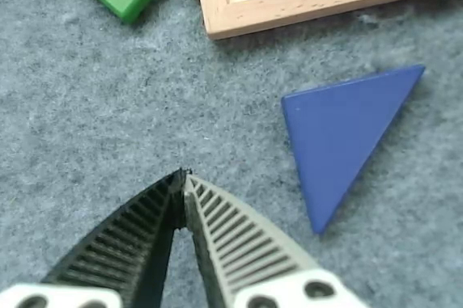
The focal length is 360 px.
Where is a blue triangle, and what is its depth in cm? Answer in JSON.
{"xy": [337, 122], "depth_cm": 11.8}
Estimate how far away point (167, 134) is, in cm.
13.7
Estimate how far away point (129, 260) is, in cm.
8.6
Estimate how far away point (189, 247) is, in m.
0.132
